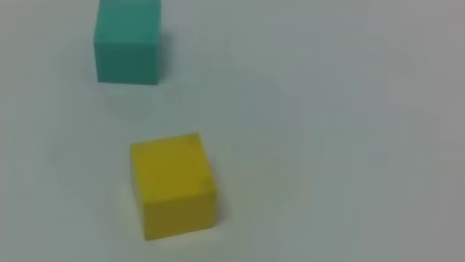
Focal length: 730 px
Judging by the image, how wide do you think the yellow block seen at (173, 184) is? ~1.7 inches
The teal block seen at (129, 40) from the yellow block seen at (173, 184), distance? ~4.7 inches
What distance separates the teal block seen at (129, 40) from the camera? ~18.5 inches
